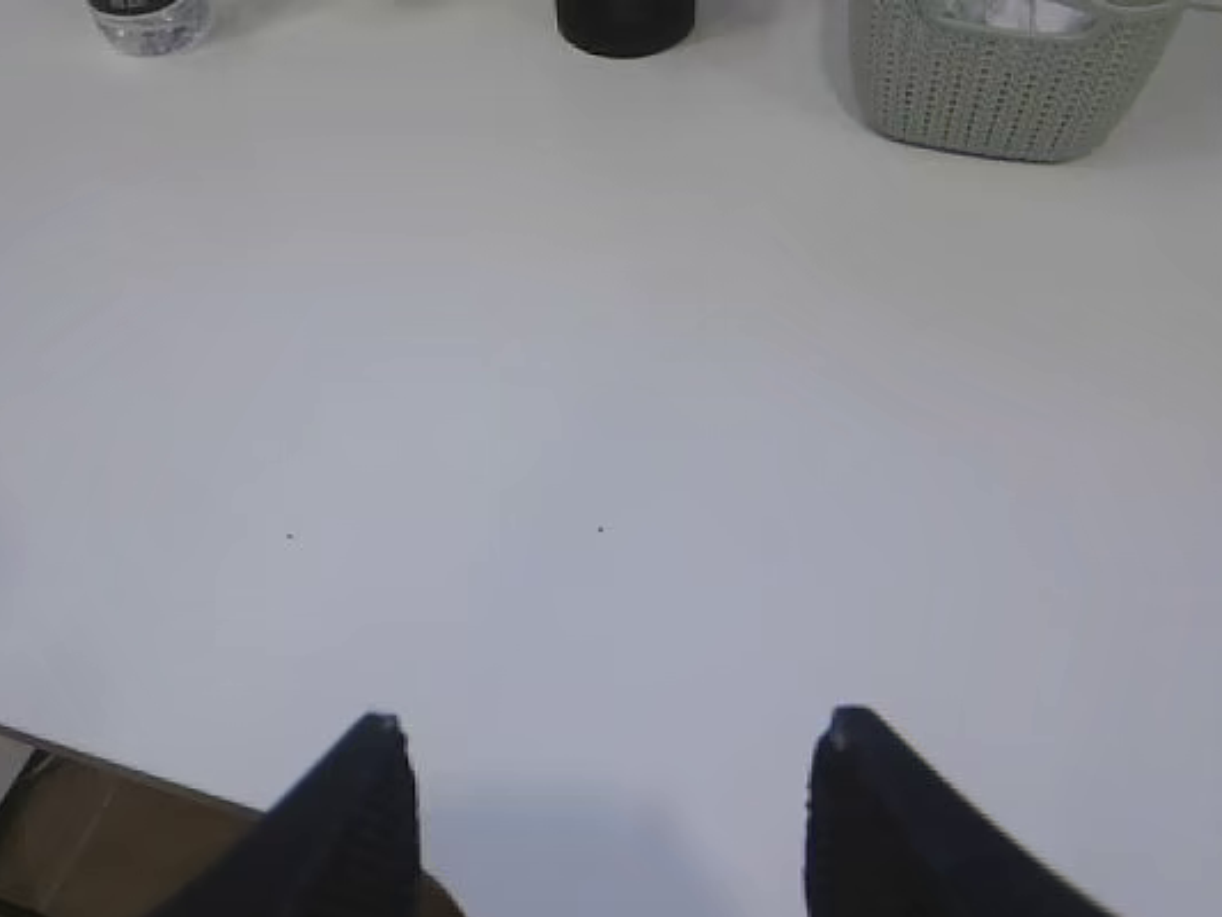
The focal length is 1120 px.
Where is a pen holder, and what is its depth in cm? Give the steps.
Position in the image: (943, 81)
Opposite edges: (856, 81), (1145, 81)
Span in pixels = 1145 - 856 = 289 px
Physical span: about 13.0 cm
Depth = focal length * physical span / span in pixels = 1120 * 13.0 / 289 = 50.4 cm
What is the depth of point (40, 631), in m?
0.43
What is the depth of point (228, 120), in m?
0.60
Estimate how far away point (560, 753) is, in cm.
39.2
